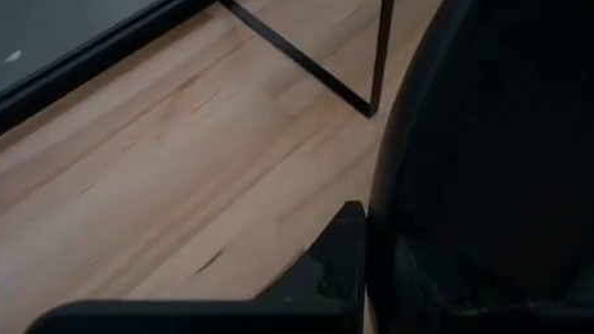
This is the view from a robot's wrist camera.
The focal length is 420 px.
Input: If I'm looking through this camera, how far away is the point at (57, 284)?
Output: around 287 mm
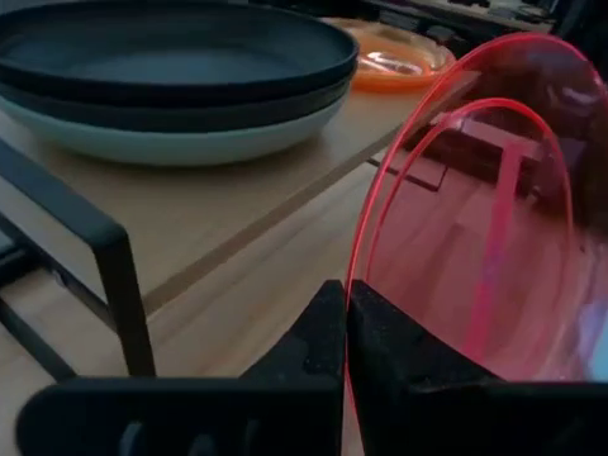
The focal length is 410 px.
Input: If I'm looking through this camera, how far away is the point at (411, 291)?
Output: around 137 mm
